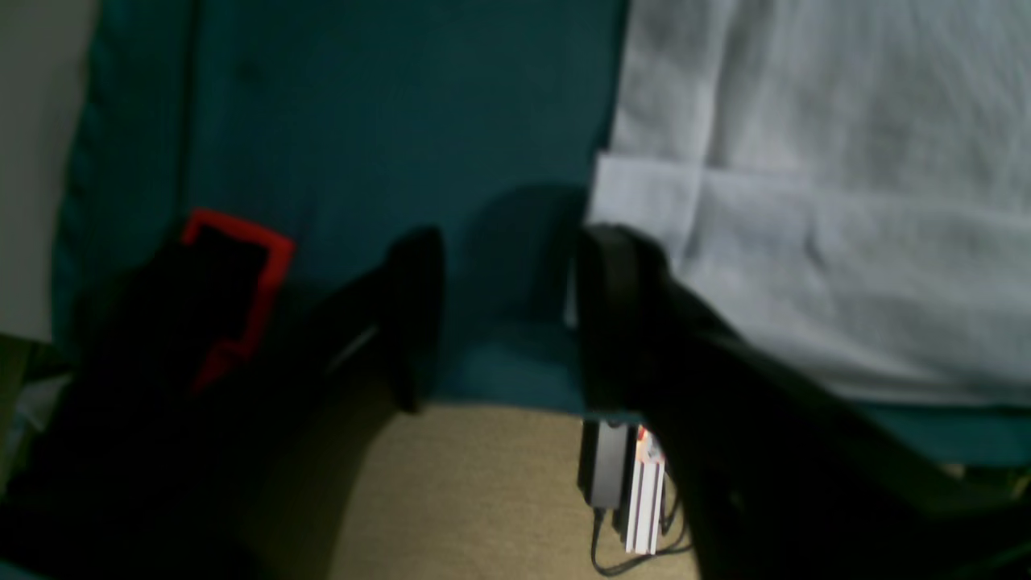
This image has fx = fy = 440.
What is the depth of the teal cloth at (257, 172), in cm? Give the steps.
True size: about 16.6 cm
Endpoints: (71, 154), (583, 205)
Apparent size = sqrt((583 - 71)^2 + (205 - 154)^2) = 515 px
Distance = focal length * true size / apparent size = 440 * 16.6 / 515 = 14.2 cm
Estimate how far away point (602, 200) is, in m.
0.134
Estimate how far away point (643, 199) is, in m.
0.132
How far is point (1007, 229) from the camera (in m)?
0.128
